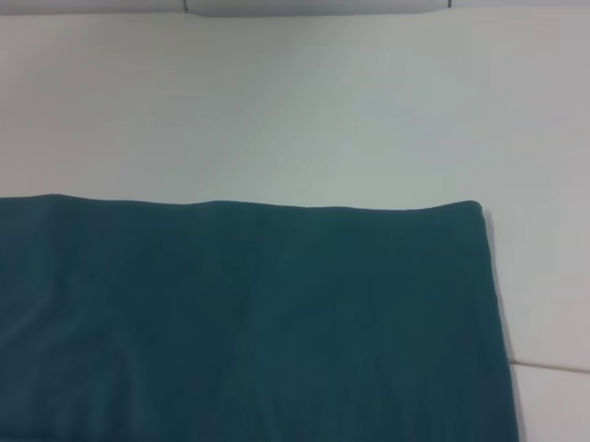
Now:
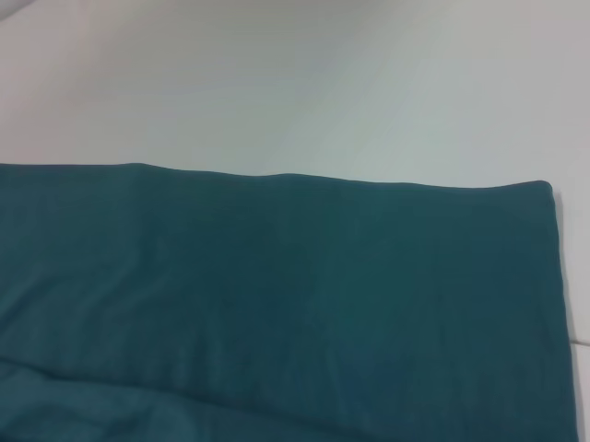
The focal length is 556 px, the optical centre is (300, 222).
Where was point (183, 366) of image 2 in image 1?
[99, 413]
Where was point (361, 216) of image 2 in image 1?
[294, 242]
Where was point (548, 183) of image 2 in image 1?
[477, 203]
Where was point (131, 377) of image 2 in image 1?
[39, 428]
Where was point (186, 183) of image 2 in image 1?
[107, 213]
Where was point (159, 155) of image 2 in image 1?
[78, 185]
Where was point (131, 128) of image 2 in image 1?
[48, 158]
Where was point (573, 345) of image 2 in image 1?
[512, 366]
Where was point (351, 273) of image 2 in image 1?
[284, 301]
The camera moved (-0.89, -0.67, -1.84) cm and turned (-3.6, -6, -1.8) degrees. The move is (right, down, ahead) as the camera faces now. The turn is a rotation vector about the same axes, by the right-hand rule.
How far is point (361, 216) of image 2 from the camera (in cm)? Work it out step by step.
Match in image 1: (294, 242)
Lens distortion: small
With the camera's turn undone = (294, 242) rotated by (3.6, 6, 1.8) degrees = (352, 208)
Parallax in x = 352 - 361 = -9 px, too small to triangulate
Depth ≈ 43.6 cm
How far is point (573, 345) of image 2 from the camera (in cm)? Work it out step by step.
Match in image 1: (512, 366)
Lens distortion: small
With the camera's turn undone = (512, 366) rotated by (3.6, 6, 1.8) degrees = (574, 343)
Parallax in y = 343 - 345 = -2 px, too small to triangulate
Depth ≈ 32.9 cm
